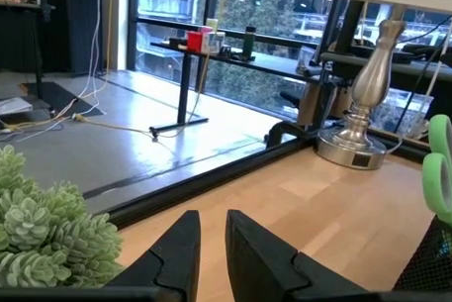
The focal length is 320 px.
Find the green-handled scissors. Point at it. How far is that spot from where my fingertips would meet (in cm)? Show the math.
Where the fingertips would meet: at (210, 226), depth ≈ 11.0 cm
Green-handled scissors: at (440, 167), depth ≈ 21.6 cm
Ahead = object depth - fingertip depth = 21.6 - 11.0 = 10.6 cm
Right of the fingertips ≈ 16.7 cm
Down from the fingertips ≈ -2.1 cm
Straight-line distance = sqrt(ahead^2 + right^2 + down^2) = sqrt(10.6^2 + 16.7^2 + (-2.1)^2) = 19.9 cm
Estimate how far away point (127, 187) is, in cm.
215.5
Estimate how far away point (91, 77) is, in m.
4.815
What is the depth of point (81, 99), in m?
3.789
